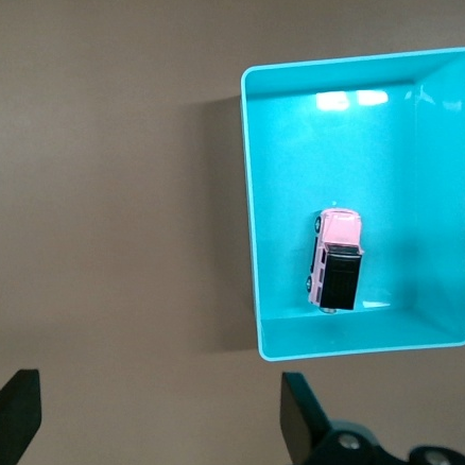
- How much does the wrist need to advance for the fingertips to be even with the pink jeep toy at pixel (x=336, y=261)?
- ~0.327 m.
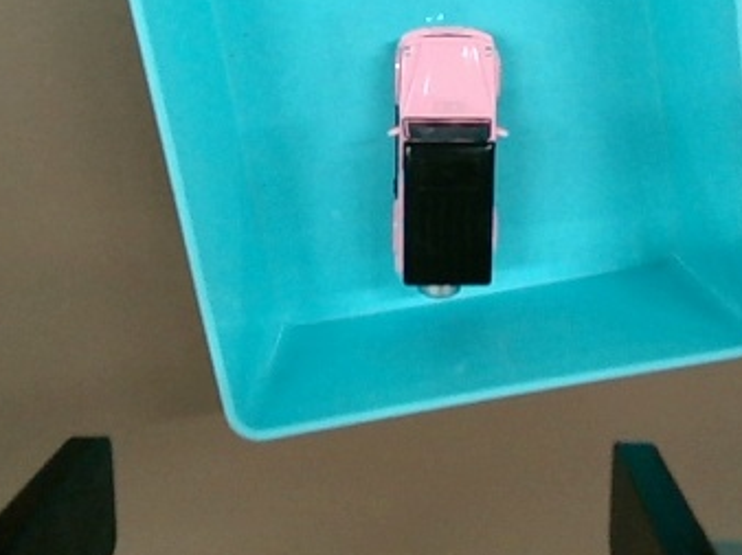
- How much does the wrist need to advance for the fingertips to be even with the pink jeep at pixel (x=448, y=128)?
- ~0.242 m.
